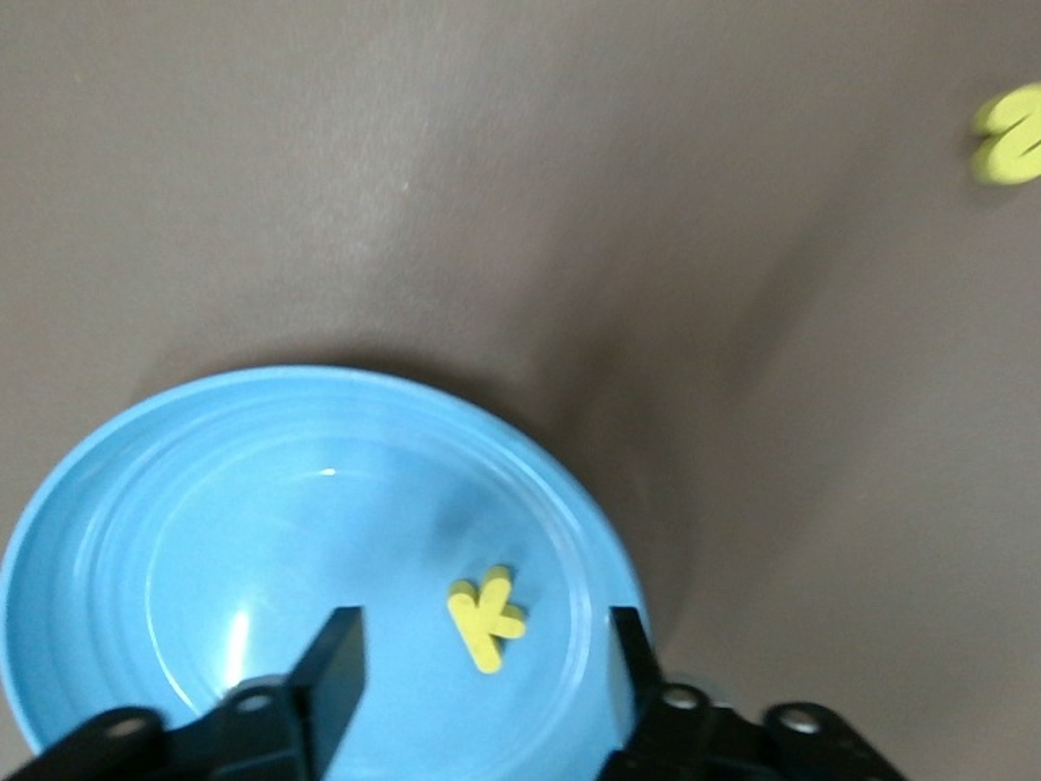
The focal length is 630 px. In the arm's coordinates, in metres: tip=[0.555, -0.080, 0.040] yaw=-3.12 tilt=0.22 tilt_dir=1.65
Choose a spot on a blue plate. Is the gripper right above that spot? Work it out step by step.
Blue plate: pixel (254, 500)
Where the gripper would land: (491, 555)
Error right in the image ≈ -0.073 m
Error up in the image ≈ 0.021 m
Image right, in the arm's axes = (cos(yaw), sin(yaw)) = (cos(-3.12), sin(-3.12)) = (-1.000, -0.022)
Image up, in the arm's axes = (-sin(yaw), cos(yaw)) = (0.022, -1.000)
Move = error right × image right + error up × image up = -0.073 × (-1.000, -0.022) + 0.021 × (0.022, -1.000) = (0.073, -0.019) m
New position = tip + move = (0.555, -0.080) + (0.073, -0.019) = (0.628, -0.099) m
Distance to move = √(0.073² + (-0.019)²) = 0.075 m
Lined up (within 0.02 m)? 0.075 ≥ 0.02, so no
